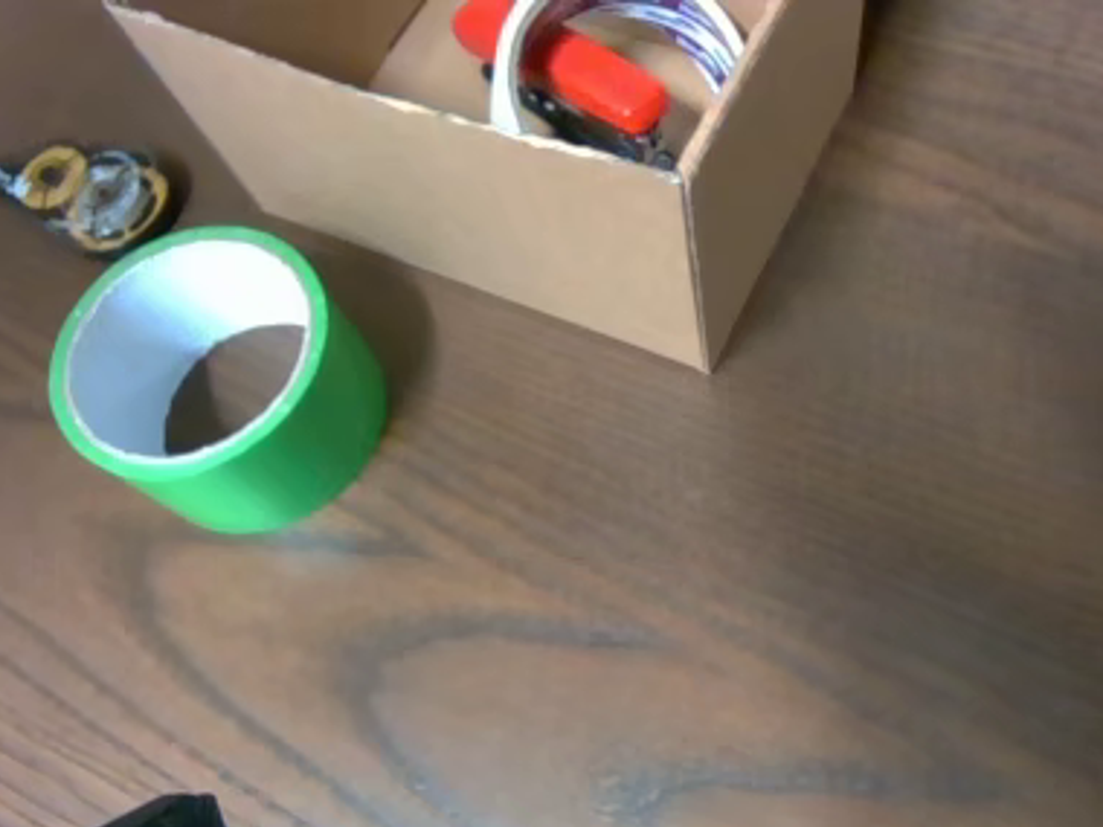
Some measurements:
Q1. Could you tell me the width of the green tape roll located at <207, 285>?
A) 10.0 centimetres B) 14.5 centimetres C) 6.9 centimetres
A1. A

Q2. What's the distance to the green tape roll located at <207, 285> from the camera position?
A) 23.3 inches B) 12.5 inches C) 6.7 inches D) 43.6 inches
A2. B

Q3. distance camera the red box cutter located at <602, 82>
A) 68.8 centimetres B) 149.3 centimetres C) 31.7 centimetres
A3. C

